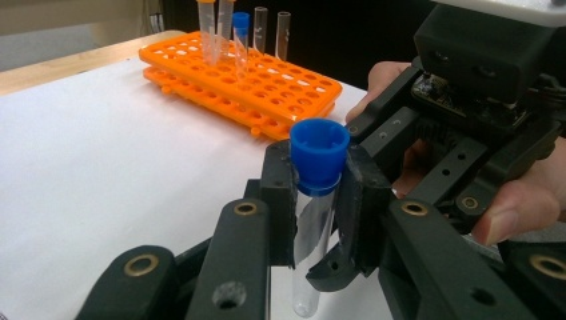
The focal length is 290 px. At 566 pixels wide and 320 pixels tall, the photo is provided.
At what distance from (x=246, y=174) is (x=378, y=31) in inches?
34.20

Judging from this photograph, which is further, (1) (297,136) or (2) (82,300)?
(2) (82,300)

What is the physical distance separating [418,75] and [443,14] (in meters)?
0.040

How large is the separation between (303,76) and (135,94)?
21.8cm

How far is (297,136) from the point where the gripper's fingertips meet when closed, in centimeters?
2.1

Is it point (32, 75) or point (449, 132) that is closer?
point (449, 132)

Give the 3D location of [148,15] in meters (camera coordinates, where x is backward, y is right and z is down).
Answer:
(-1.637, -0.763, -0.826)

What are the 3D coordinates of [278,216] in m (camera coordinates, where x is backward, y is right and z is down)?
(-0.080, -0.001, 0.016)

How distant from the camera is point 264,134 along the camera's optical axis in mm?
327

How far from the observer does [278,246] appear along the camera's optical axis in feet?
0.274

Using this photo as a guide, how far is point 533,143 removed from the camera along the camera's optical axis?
0.114 m

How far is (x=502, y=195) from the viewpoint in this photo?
0.110 metres

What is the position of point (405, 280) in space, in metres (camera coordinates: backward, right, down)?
(-0.070, 0.030, 0.030)

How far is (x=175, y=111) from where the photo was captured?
0.358 m

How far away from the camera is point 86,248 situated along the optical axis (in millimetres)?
209

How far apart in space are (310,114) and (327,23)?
0.869 m

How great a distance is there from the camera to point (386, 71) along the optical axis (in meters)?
0.184

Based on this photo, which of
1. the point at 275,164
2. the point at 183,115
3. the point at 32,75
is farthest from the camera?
the point at 32,75

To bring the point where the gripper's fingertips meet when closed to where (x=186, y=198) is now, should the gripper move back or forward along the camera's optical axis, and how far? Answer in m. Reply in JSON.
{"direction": "forward", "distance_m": 0.148}

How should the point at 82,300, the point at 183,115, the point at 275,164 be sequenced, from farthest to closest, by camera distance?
the point at 183,115 > the point at 82,300 > the point at 275,164

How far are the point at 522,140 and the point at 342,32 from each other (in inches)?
40.27

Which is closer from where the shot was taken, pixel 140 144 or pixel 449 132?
pixel 449 132

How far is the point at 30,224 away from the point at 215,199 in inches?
5.44

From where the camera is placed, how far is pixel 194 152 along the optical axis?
0.307 m

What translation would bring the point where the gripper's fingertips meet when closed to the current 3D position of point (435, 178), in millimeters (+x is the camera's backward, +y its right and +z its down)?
(-7, 53, 5)

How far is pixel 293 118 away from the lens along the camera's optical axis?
0.302m

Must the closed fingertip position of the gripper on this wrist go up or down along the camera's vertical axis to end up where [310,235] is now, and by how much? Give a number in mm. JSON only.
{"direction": "down", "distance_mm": 25}
